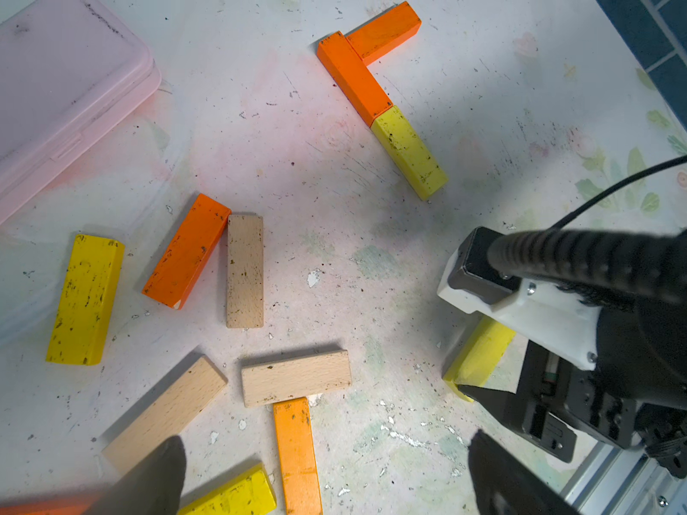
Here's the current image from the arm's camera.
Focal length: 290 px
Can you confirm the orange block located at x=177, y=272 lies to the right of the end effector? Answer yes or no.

no

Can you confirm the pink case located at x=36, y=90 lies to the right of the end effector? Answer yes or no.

no

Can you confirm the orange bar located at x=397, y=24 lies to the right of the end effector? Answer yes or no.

yes

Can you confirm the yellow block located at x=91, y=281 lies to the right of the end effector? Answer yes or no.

no

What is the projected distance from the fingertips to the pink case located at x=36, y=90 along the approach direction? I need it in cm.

around 18.1 cm

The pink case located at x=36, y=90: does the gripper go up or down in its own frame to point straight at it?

up

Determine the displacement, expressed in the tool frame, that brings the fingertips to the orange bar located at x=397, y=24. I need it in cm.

7.3 cm to the right / 17.0 cm up / 31.5 cm forward

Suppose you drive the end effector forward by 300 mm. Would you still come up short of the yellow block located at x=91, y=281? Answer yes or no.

no

